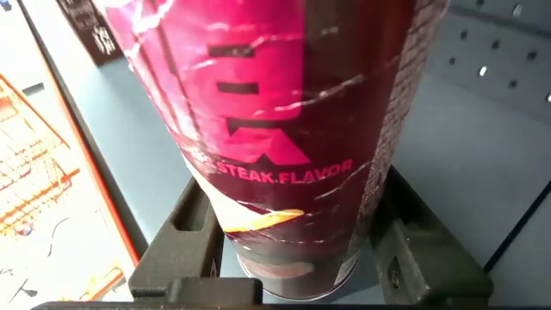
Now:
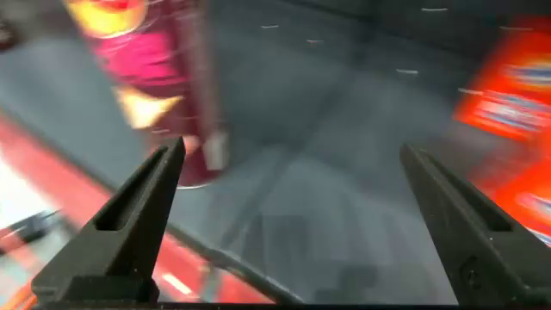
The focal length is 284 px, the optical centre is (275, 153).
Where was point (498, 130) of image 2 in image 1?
out of view
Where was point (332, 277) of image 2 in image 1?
out of view
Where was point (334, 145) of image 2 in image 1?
[525, 296]
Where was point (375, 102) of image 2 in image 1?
out of view
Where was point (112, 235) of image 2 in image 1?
on the gripper
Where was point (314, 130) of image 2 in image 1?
[482, 250]
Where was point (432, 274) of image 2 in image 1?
out of view
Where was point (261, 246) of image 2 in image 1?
out of view
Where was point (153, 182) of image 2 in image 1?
on the gripper
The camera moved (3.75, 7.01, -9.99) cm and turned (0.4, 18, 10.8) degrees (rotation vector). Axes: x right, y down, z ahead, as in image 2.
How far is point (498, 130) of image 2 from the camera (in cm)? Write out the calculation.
Match in image 1: out of view, so can't triangulate
Depth ≈ 31.6 cm
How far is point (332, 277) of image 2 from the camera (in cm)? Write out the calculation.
Match in image 1: out of view, so can't triangulate
Depth ≈ 21.2 cm
